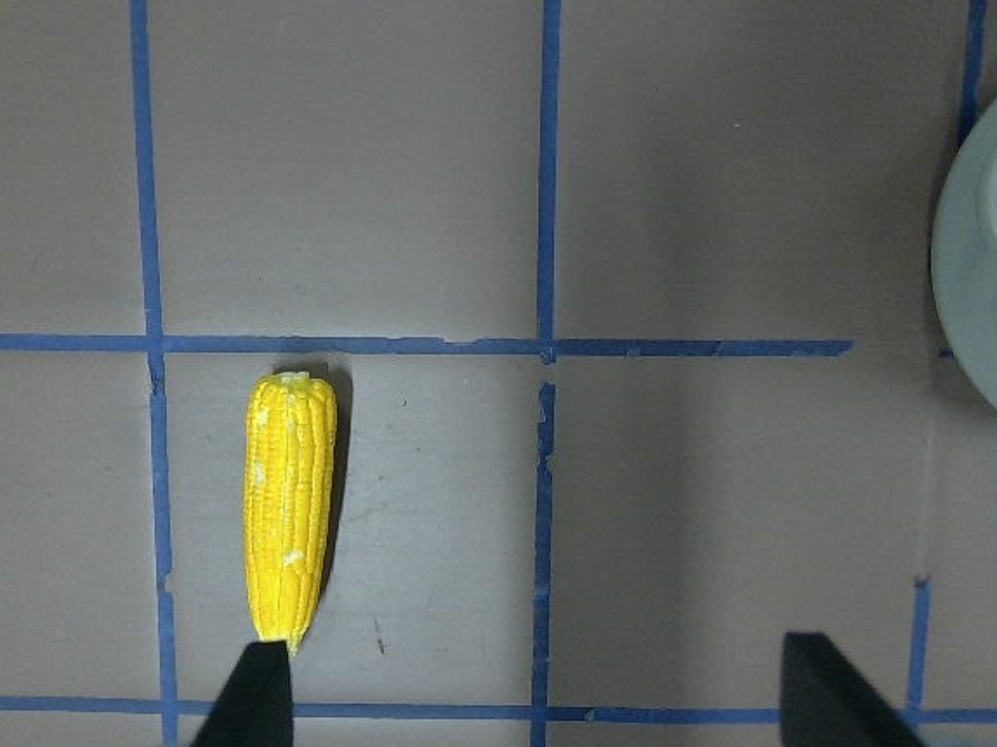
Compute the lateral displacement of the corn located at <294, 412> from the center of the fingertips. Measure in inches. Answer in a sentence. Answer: The lateral move that lines the hand up with the corn located at <294, 412> is 4.4 inches to the left.
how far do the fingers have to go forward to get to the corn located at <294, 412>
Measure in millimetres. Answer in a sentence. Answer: Along the gripper's pointing direction, the corn located at <294, 412> lies ahead of the fingertips by 291 millimetres.
